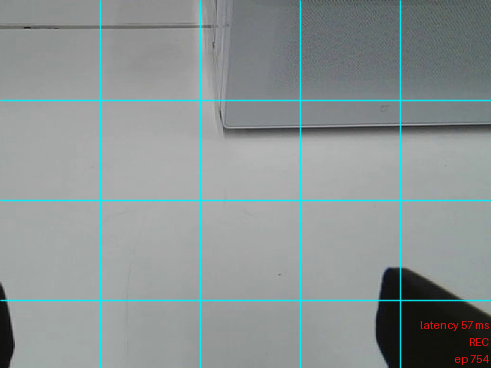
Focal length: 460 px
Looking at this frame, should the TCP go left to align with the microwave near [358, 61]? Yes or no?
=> No
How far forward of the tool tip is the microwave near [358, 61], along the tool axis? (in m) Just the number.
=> 0.382
